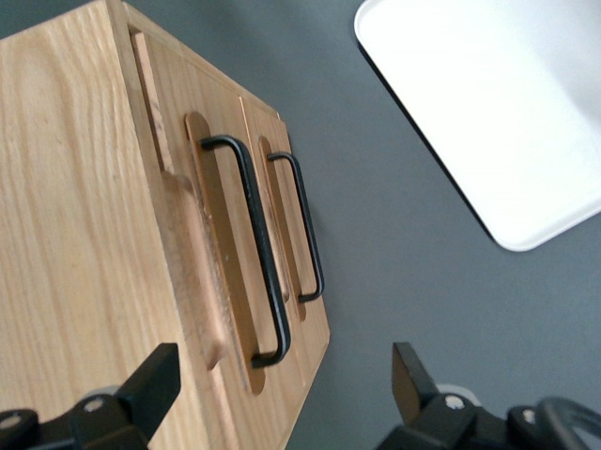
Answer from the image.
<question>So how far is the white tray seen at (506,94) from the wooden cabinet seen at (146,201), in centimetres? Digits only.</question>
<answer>44.8</answer>
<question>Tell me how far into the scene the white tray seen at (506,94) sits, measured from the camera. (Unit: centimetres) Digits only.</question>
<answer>45.1</answer>
